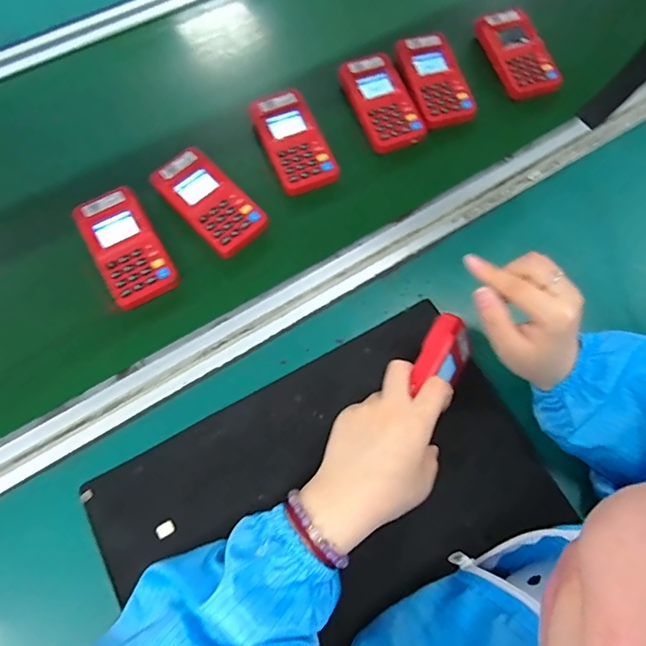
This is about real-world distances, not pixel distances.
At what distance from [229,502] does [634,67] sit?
20.77 inches

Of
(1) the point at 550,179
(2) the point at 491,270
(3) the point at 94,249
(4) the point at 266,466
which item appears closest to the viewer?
(2) the point at 491,270

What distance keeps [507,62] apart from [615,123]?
0.473 feet

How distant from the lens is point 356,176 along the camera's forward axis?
532 mm

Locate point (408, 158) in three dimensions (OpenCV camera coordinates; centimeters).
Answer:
(9.8, -18.7, 54.1)

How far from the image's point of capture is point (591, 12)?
0.787m

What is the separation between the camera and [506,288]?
354 mm

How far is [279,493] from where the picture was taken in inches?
16.16

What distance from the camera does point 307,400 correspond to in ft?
1.417

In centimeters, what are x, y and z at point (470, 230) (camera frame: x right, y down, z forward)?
(15.7, -9.9, 50.9)

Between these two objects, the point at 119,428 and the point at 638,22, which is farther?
the point at 638,22

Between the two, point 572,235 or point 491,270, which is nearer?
point 491,270

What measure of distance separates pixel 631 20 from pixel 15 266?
3.159ft

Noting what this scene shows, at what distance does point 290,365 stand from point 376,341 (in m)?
0.084

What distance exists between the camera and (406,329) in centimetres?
45.7

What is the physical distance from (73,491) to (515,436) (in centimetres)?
37.8

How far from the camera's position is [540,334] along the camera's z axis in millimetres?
347

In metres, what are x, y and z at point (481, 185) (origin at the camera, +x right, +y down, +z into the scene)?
(0.178, -0.155, 0.537)

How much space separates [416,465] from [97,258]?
1.157 ft

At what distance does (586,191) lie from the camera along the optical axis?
1.734 feet

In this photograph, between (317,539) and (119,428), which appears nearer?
(317,539)

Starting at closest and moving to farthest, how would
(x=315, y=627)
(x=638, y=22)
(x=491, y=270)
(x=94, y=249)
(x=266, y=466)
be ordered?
(x=315, y=627) < (x=491, y=270) < (x=266, y=466) < (x=94, y=249) < (x=638, y=22)

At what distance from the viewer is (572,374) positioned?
0.376m
